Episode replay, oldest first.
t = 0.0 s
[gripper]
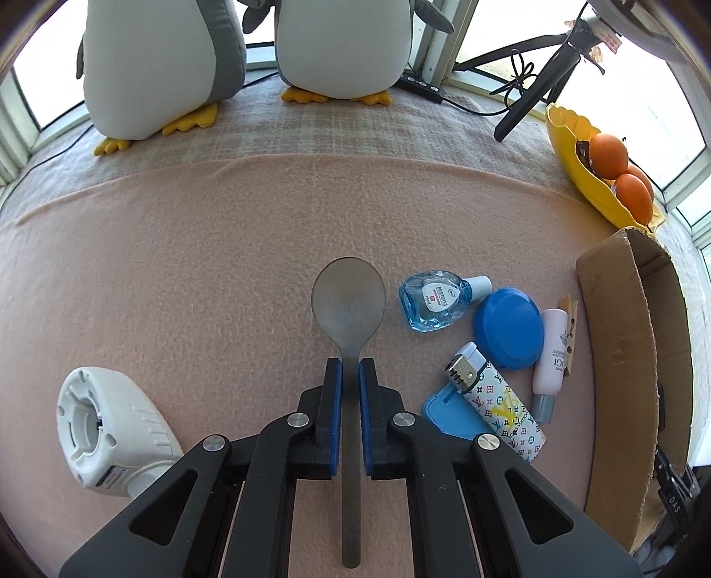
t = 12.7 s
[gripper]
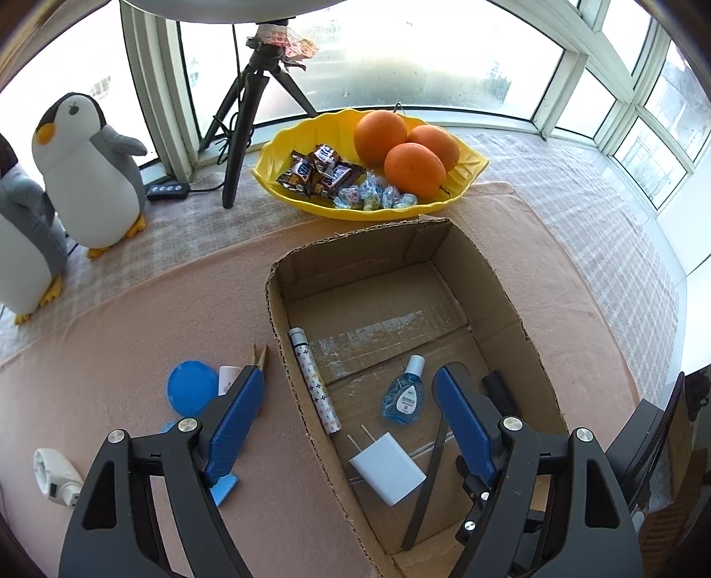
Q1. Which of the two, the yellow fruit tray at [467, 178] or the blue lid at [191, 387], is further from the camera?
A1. The yellow fruit tray

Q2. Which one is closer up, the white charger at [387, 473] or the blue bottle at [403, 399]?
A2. The white charger

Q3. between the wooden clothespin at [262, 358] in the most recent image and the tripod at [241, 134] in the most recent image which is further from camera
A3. The tripod

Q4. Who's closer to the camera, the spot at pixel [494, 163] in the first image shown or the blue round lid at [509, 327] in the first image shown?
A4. The blue round lid at [509, 327] in the first image shown

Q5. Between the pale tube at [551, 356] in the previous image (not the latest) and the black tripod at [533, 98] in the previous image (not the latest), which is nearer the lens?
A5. The pale tube

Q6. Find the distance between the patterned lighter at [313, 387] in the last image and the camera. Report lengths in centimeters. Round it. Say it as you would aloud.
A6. Eighteen centimetres

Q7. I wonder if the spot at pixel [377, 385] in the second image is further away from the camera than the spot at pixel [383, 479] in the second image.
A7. Yes

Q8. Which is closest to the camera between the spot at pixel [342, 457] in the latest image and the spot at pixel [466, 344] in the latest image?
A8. The spot at pixel [342, 457] in the latest image

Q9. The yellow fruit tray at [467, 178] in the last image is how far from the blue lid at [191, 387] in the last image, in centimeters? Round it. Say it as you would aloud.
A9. Thirty-nine centimetres

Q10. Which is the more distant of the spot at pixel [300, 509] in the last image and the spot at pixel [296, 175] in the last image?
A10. The spot at pixel [296, 175] in the last image

